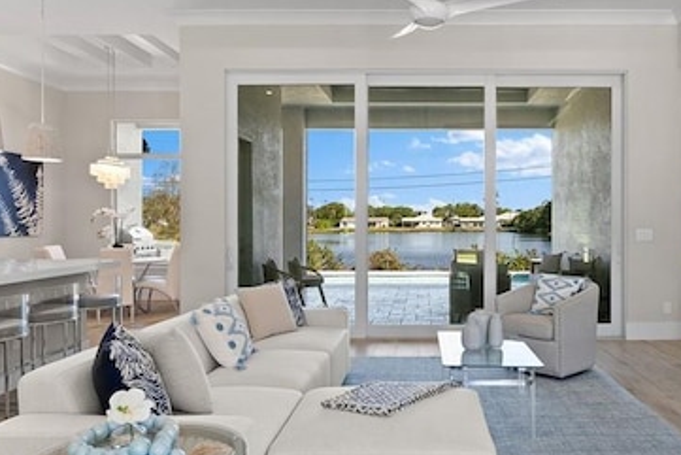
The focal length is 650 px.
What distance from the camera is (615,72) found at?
6.20 metres

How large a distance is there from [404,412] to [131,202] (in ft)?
26.2

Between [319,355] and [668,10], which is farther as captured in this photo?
[668,10]

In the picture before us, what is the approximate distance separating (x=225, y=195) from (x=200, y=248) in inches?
22.3

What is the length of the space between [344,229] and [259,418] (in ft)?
13.3

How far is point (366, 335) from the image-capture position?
660cm

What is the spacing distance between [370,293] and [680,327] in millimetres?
3084

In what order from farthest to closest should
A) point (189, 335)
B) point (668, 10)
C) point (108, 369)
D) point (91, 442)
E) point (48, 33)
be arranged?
1. point (48, 33)
2. point (668, 10)
3. point (189, 335)
4. point (108, 369)
5. point (91, 442)

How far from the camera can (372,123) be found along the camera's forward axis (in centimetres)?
657

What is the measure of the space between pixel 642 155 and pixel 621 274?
119cm

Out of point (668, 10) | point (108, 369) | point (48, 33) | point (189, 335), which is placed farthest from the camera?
point (48, 33)

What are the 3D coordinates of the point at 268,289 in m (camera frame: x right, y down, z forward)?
(-0.48, 0.43, 4.54)

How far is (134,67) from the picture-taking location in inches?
355

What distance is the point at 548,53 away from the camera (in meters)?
6.15

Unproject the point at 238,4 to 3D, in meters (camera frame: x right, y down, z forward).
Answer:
(-0.92, -2.06, 6.11)

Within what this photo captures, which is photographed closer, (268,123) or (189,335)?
(189,335)

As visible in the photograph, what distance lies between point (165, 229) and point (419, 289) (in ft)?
16.0

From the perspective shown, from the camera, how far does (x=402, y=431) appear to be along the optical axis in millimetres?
2433

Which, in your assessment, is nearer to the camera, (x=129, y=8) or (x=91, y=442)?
(x=91, y=442)

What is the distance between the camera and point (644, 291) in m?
6.12

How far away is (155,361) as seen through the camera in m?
2.61

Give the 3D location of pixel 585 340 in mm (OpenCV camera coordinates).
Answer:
(1876, 865, 4804)

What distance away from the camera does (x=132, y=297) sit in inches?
326
